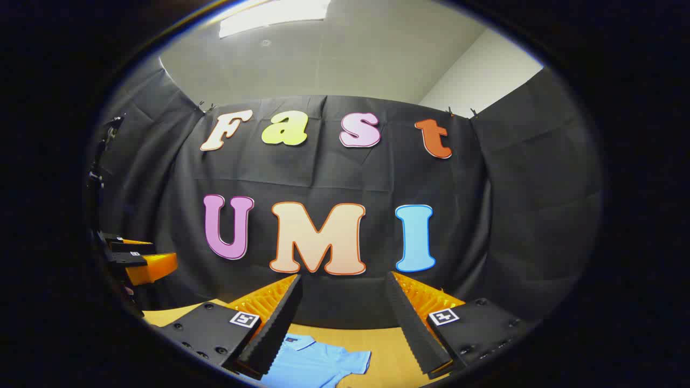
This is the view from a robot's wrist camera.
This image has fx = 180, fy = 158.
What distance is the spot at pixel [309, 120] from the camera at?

~83.7 centimetres.

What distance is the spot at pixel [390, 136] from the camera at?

~86.0 centimetres.

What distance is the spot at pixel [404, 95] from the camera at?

~307.1 centimetres.

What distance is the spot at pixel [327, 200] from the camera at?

~69.2 centimetres.

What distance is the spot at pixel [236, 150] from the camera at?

~70.8 centimetres.

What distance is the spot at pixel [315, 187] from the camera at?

~70.9 centimetres.

